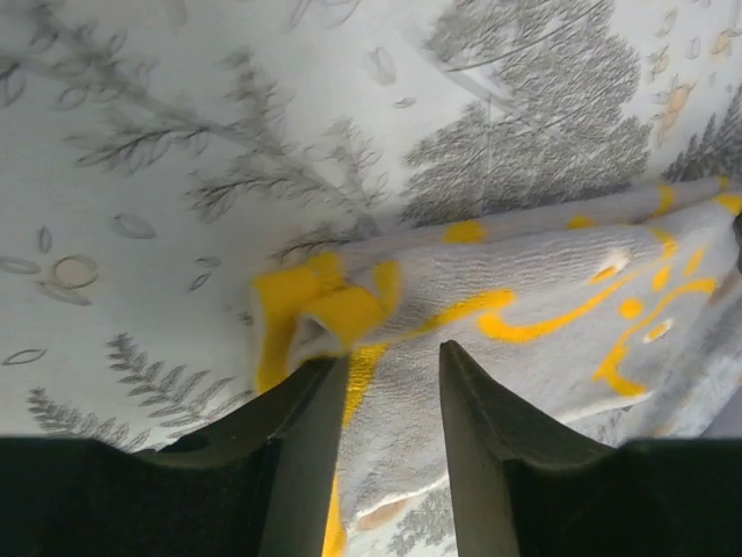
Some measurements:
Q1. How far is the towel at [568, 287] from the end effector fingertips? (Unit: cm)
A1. ~7.0 cm

